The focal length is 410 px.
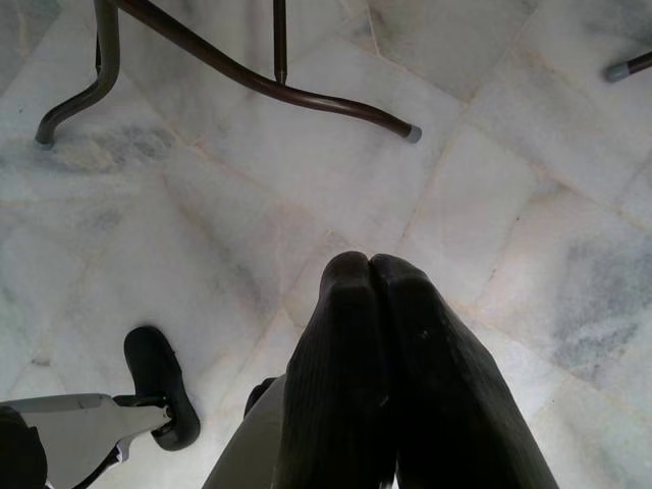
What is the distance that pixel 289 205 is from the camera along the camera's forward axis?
66.1 centimetres

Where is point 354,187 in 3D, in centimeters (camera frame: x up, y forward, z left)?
(8.6, 65.8, -4.4)

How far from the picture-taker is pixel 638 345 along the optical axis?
1.986 feet

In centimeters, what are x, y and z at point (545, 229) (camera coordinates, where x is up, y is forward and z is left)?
(1.9, 63.3, -33.9)

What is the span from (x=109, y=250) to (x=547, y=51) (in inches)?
31.08

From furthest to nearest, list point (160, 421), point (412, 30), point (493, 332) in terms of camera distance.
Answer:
1. point (412, 30)
2. point (493, 332)
3. point (160, 421)

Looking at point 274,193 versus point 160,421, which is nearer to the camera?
point 160,421

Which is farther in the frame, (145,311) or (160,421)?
(145,311)

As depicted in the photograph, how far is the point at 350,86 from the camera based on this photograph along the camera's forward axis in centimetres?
68.2

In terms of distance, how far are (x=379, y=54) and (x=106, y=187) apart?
51.0cm

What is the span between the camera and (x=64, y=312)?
66.2cm

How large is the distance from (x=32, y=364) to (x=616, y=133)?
39.36 inches

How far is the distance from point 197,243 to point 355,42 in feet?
1.407

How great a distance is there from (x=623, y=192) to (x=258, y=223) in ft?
1.881

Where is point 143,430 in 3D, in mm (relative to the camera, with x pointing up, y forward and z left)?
(-233, 505, 226)

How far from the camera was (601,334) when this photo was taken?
2.002ft

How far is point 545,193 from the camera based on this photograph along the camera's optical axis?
0.640 meters

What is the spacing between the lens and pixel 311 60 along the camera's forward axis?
69.2 cm

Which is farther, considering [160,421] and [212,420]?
[212,420]

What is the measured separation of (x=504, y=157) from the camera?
0.650 meters

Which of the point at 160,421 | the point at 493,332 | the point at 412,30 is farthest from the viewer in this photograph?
the point at 412,30

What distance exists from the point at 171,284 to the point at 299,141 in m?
0.310

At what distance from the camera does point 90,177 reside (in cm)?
68.9
